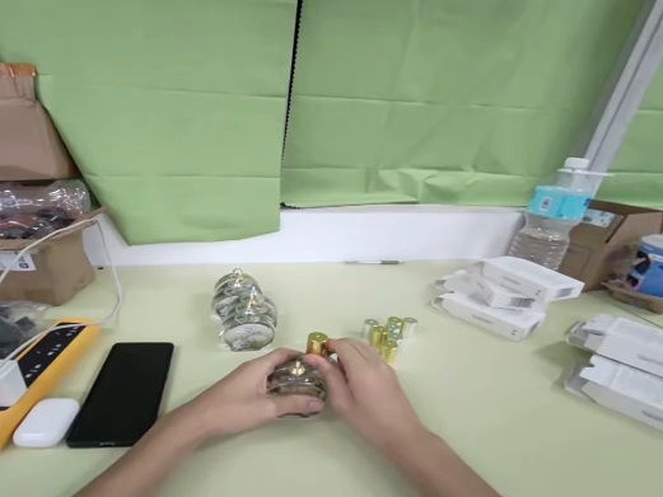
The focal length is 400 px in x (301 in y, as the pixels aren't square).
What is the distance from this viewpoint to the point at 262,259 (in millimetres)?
780

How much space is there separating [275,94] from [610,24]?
67.2cm

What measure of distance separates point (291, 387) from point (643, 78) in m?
1.01

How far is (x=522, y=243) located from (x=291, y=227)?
44.8 cm

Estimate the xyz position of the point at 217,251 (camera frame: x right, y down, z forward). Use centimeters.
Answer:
(-22.4, 0.7, 74.7)

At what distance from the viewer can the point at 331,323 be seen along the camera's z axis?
0.61 meters

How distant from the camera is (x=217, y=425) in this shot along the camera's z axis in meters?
0.35

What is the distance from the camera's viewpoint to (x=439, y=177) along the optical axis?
0.94m

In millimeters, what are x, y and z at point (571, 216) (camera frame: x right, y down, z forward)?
(409, -79, 771)

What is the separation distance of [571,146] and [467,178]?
250 millimetres

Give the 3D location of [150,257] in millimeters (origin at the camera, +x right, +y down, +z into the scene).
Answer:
(-341, 22, 706)

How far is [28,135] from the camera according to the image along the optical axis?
496mm

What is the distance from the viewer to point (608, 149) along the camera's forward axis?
95.8cm

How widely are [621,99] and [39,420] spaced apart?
1181 millimetres

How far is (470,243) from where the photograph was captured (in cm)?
91.8

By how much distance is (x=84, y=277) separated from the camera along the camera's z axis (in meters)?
0.61

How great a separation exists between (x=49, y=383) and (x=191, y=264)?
374mm

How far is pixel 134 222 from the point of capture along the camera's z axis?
2.106ft
